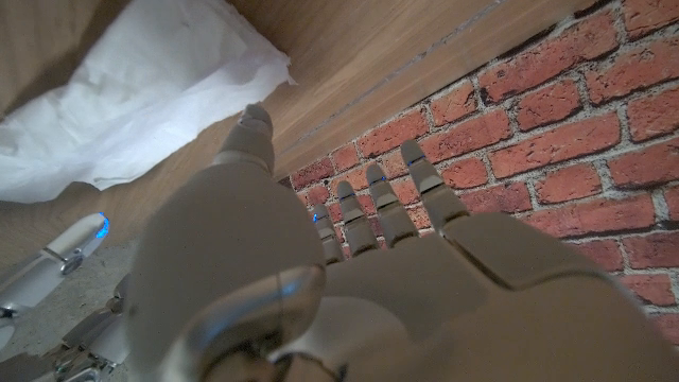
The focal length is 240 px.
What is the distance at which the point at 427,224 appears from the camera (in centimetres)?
59.1

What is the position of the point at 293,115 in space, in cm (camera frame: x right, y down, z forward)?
(-4.8, -8.8, 27.7)

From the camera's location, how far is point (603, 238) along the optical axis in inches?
16.45

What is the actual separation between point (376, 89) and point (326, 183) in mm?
443

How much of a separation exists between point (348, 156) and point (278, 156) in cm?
25.6

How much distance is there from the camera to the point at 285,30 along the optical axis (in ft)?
0.451

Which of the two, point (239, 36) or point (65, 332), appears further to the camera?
point (65, 332)

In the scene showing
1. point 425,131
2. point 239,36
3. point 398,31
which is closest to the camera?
point 239,36

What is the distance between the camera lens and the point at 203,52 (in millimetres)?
119

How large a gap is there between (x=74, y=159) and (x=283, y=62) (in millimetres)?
154

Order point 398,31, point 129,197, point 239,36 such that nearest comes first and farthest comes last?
point 239,36 → point 398,31 → point 129,197

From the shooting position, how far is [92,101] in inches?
4.76

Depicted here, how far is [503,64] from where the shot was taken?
43.3 centimetres

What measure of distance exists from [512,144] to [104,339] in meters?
0.609

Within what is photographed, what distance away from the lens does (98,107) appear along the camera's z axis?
127 mm

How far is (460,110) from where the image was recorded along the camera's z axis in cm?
48.9

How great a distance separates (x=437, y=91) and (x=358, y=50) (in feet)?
1.243

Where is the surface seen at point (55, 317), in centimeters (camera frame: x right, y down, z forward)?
(-67.9, 27.1, 57.6)

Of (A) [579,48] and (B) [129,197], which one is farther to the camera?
(A) [579,48]

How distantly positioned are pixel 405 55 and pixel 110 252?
2.856 feet

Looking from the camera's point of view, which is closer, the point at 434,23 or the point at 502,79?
the point at 434,23

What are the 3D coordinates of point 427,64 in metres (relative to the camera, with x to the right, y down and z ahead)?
(0.119, -0.157, 0.304)

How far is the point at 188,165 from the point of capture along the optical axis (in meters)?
0.286
